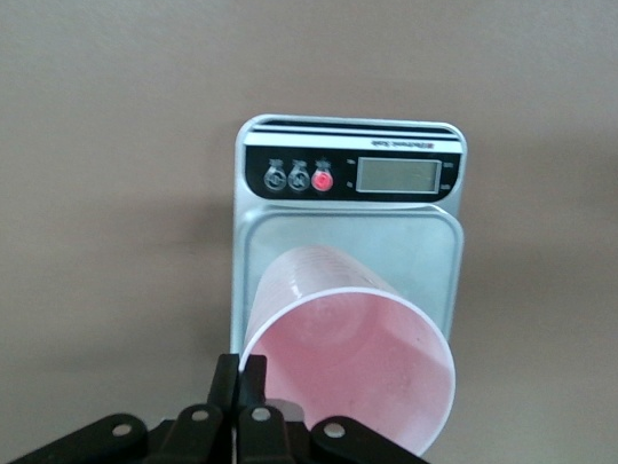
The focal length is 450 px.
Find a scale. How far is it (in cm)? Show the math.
Location: (363, 187)
Edges: (234, 233), (463, 238)
Size in the image = sqrt((463 - 234)^2 + (238 - 233)^2) = 229 px
Real size: about 14.3 cm
Depth = focal length * real size / size in the image = 450 * 14.3 / 229 = 28.1 cm
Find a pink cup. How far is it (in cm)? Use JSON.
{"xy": [353, 352], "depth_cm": 21.8}
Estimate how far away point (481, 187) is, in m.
0.31
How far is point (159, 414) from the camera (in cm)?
31.6
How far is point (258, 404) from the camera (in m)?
0.12
